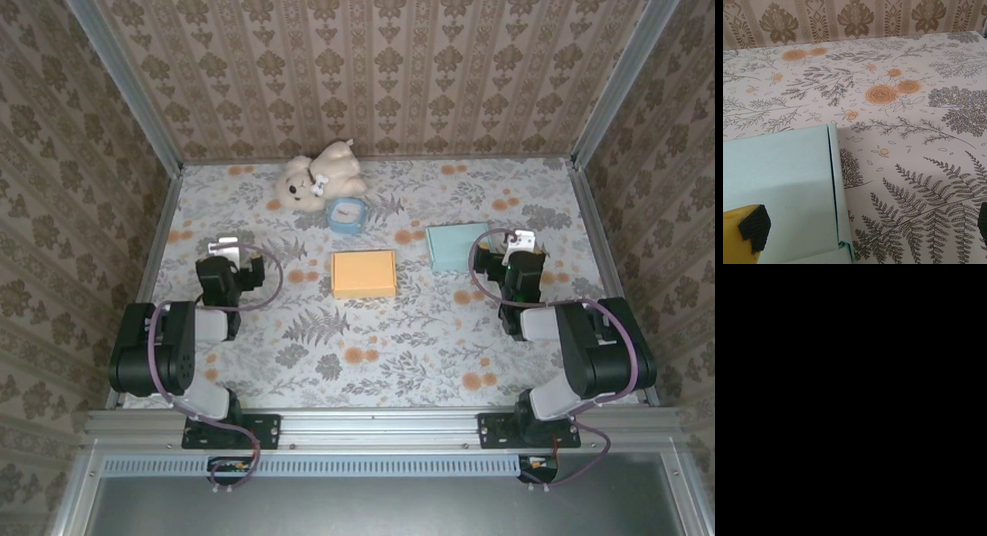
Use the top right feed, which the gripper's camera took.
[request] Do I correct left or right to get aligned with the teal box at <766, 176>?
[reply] Left.
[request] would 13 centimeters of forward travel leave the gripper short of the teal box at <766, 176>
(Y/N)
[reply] N.
